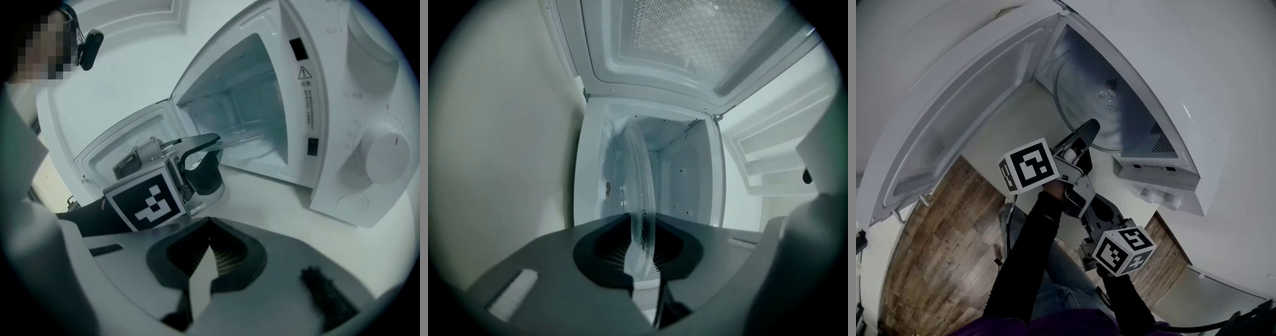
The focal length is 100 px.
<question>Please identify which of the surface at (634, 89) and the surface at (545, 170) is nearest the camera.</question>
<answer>The surface at (545, 170)</answer>
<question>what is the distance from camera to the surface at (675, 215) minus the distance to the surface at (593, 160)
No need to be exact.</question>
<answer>149 millimetres</answer>
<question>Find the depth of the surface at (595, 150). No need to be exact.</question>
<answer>120 millimetres</answer>
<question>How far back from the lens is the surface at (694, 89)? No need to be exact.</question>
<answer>101 millimetres</answer>
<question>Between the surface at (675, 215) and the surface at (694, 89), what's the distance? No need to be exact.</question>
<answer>303 millimetres</answer>
